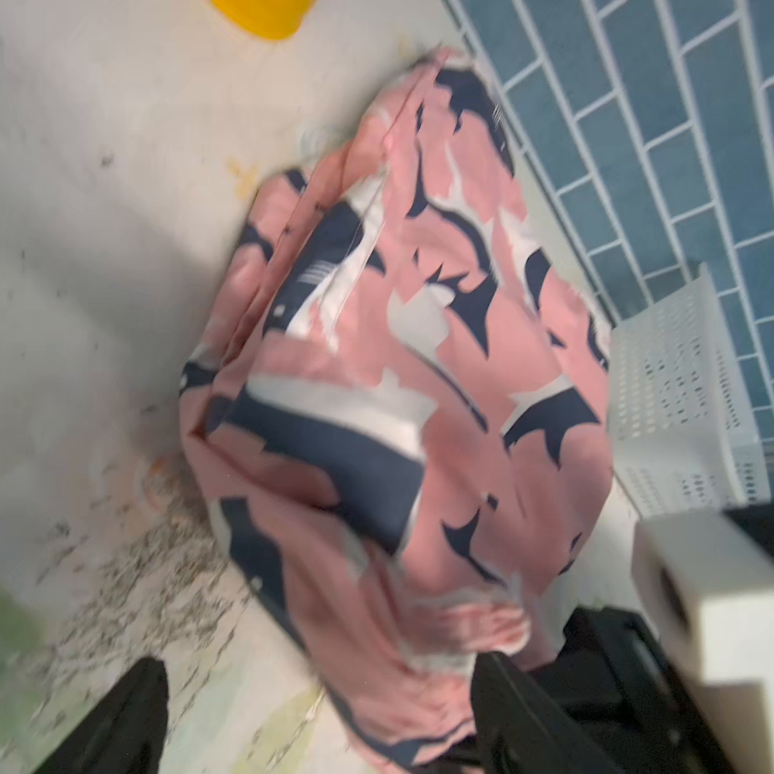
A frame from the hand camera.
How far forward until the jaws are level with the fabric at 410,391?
13.9 centimeters

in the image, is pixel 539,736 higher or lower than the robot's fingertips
Lower

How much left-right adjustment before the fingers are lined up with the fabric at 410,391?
Right by 4.4 centimeters

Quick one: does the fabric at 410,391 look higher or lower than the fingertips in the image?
Higher

